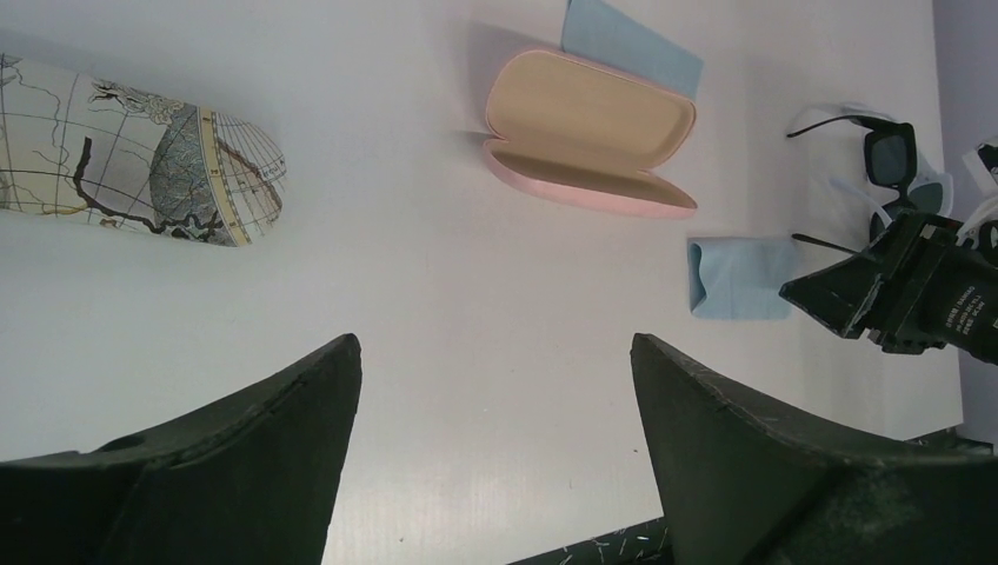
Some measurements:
Euclidean distance to the blue cloth @ 604,35 from fingertips: 32.0cm
left or right from the fingertips to the pink case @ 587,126: right
forward reach from the fingertips to the pink case: 22.0cm
